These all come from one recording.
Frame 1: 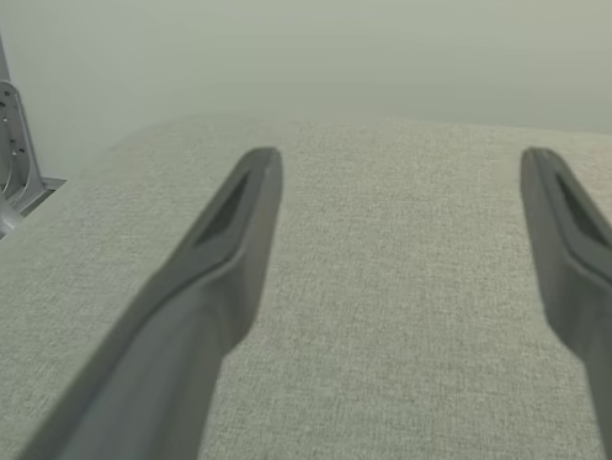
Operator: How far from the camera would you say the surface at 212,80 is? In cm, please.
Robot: 82
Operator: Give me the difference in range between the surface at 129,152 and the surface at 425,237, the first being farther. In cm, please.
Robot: 13
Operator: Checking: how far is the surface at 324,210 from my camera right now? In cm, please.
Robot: 38
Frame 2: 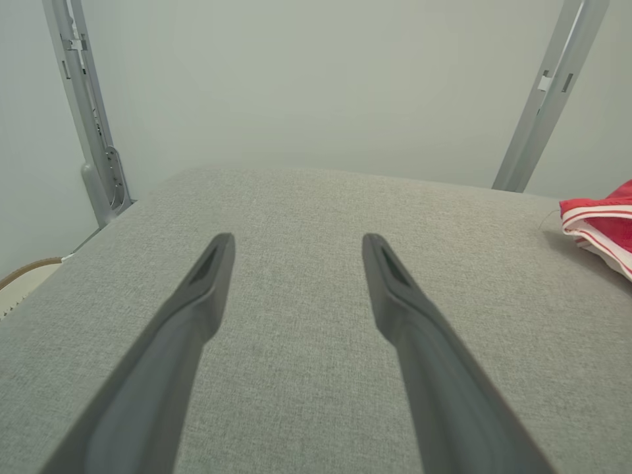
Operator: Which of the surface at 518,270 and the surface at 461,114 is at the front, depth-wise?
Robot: surface at 518,270
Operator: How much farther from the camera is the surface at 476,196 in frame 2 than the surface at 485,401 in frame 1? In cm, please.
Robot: 17
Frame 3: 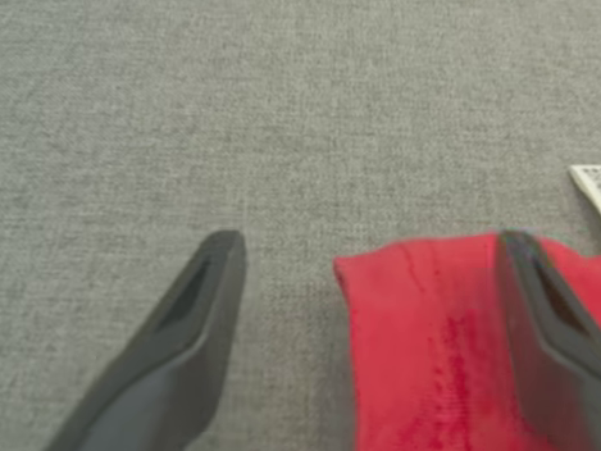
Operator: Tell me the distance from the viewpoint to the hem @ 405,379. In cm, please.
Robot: 11
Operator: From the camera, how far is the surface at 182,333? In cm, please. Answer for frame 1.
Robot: 8
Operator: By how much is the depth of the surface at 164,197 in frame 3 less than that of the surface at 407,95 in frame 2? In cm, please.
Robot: 54
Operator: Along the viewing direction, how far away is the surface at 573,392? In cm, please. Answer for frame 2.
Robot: 21
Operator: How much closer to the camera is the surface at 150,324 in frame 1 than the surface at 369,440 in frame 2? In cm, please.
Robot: 11
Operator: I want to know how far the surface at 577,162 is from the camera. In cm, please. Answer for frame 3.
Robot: 15
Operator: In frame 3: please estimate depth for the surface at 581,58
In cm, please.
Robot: 17
